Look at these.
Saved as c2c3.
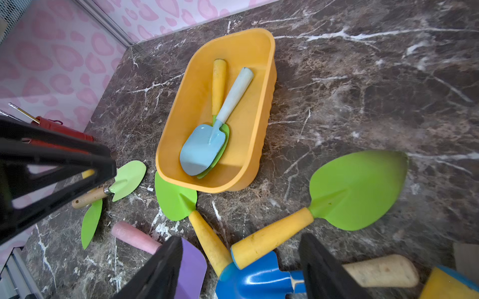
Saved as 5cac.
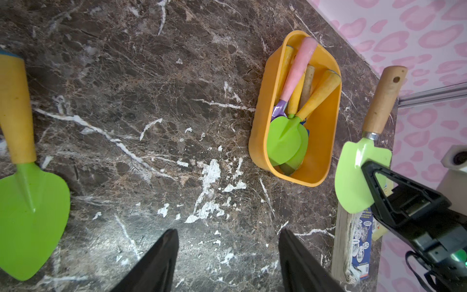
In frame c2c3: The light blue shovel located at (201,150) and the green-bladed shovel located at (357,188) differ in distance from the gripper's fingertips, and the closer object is the green-bladed shovel.
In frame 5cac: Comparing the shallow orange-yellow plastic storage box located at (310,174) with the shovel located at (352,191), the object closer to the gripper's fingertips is the shovel.
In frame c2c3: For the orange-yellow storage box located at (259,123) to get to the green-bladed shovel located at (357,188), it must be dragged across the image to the right.
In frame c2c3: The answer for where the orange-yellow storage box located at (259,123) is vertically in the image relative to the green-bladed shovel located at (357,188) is up.
